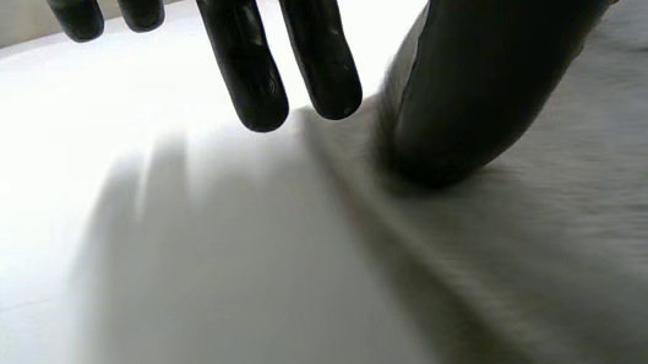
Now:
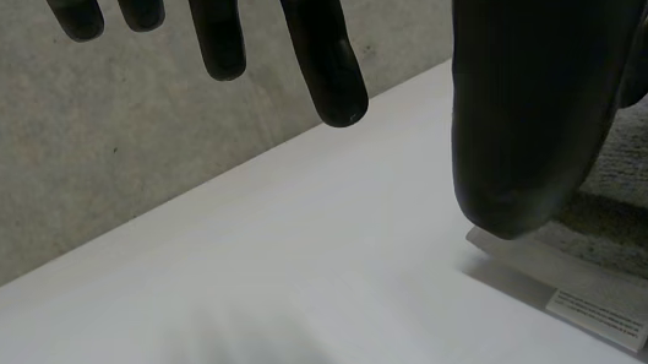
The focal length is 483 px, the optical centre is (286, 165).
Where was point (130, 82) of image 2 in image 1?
out of view
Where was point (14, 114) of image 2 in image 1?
out of view
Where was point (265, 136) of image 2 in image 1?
out of view
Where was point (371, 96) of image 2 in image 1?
out of view
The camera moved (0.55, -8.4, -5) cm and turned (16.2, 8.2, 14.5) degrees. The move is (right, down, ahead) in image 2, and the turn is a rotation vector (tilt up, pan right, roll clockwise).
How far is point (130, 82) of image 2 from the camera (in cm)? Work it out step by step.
Match in image 1: out of view, so can't triangulate
Estimated depth ≈ 66.4 cm
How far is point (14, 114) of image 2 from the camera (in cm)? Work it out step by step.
Match in image 1: out of view, so can't triangulate
Estimated depth ≈ 62.0 cm
